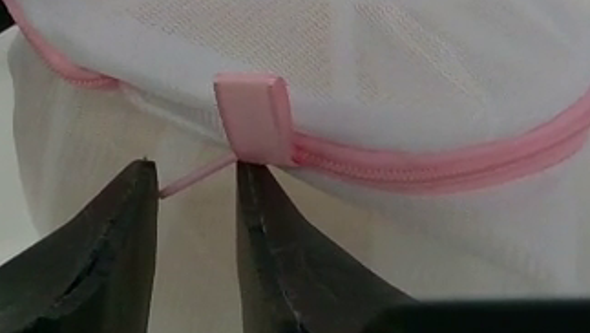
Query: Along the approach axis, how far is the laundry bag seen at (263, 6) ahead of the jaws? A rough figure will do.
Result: ~4 centimeters
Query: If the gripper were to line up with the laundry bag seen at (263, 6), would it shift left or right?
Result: right
